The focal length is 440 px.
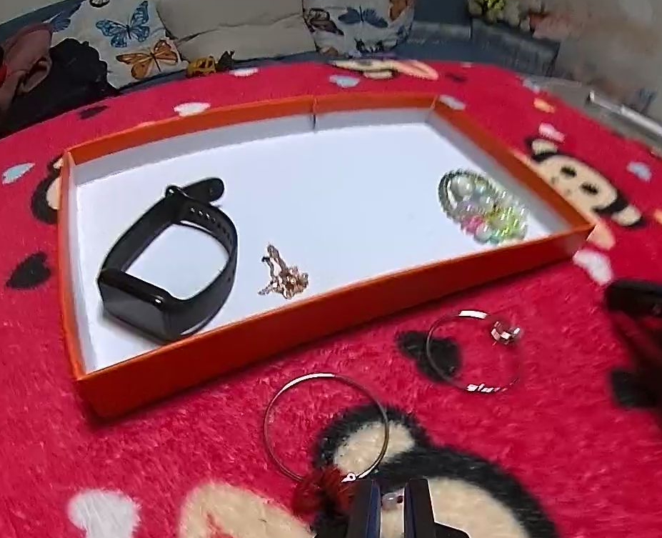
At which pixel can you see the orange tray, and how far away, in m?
[322,324], 0.188 m

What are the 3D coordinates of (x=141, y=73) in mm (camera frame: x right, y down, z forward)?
(-670, -720, 1342)

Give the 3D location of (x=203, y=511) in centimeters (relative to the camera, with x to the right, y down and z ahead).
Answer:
(-4.9, 8.3, 13.5)

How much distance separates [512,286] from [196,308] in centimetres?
17.5

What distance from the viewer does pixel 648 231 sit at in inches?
12.61

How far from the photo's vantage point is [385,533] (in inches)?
5.26

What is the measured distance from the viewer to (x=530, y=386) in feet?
0.621

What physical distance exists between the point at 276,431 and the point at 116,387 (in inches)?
2.58

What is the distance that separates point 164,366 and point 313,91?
0.342 m

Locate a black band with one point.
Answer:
[169,262]

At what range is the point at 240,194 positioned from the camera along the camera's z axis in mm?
271

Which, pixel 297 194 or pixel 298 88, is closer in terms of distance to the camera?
pixel 297 194

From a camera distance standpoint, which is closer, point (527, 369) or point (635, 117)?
point (527, 369)

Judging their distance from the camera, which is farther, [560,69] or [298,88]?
[560,69]

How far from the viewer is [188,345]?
0.154 meters

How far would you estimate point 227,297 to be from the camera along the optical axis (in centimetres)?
20.8

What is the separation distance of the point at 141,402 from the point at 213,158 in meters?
0.192

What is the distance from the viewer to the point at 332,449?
158 millimetres

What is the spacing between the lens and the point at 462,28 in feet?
6.935
